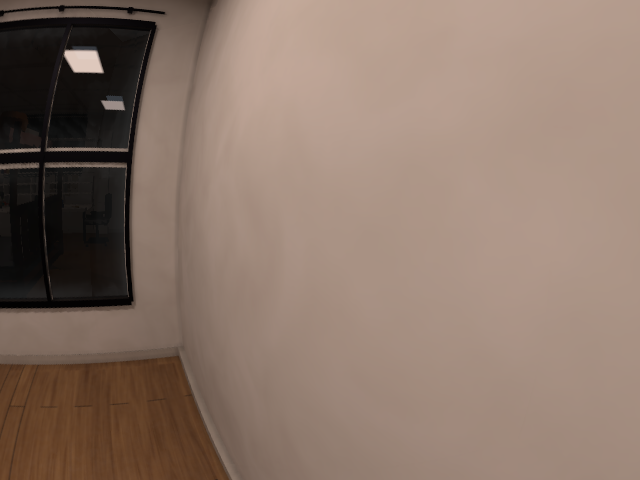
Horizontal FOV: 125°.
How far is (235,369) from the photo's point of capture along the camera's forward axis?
93.8 centimetres

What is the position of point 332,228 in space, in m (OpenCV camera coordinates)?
(0.020, -0.018, 0.464)

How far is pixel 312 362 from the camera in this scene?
0.52 metres

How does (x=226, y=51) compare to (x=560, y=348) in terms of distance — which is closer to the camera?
(x=560, y=348)

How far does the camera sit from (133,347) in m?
1.96

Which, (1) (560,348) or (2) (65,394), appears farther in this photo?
(2) (65,394)

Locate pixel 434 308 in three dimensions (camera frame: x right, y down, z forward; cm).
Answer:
(13.0, 7.7, 30.8)

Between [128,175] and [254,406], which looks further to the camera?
[128,175]

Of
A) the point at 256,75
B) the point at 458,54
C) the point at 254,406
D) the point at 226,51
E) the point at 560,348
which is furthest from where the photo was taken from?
the point at 226,51

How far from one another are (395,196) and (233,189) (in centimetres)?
64.7

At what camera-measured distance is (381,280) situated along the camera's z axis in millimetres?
378

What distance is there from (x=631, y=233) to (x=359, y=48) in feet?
1.43

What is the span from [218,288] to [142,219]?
1.26 m

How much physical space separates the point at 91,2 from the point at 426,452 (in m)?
2.88

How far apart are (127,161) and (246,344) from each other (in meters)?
1.66

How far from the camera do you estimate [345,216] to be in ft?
1.43

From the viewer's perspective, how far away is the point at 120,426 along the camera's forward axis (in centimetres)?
126.6

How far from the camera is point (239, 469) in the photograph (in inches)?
43.35

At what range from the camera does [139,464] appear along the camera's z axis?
3.452ft

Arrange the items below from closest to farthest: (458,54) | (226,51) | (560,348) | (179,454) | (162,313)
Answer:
1. (560,348)
2. (458,54)
3. (226,51)
4. (179,454)
5. (162,313)

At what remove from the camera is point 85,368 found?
1.65 m

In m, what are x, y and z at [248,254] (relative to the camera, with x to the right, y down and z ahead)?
(-0.193, 0.039, 0.773)

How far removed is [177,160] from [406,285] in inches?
80.81
